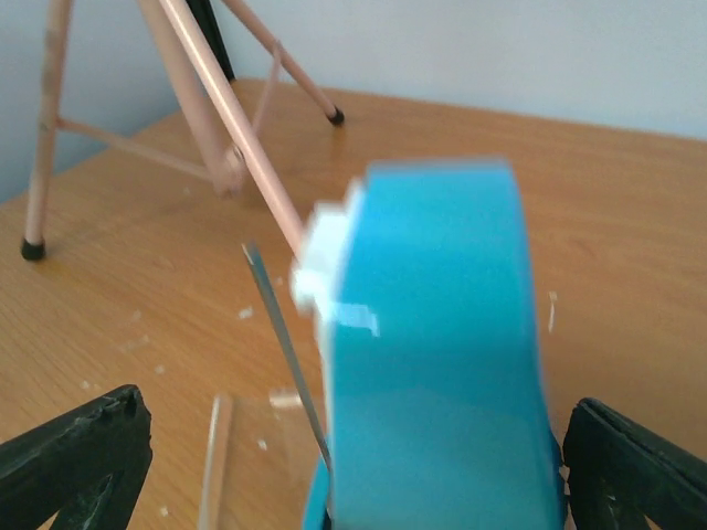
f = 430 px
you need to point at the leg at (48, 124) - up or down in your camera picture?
up

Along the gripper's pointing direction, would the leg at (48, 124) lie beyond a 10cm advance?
yes

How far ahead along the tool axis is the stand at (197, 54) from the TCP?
20cm

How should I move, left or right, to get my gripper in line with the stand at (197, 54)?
left

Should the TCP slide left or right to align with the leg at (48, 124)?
left

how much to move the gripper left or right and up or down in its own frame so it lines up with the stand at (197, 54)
9cm to the left, 7cm up

